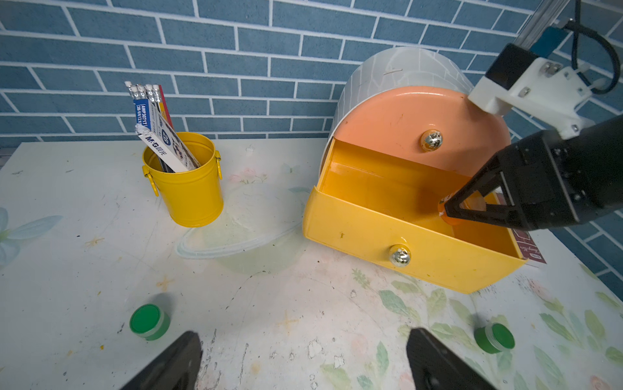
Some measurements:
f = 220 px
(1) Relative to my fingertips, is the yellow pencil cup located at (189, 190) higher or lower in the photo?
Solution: higher
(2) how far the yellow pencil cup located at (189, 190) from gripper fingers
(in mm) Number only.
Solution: 294
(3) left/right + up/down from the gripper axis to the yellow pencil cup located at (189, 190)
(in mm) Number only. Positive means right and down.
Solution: -170, 35
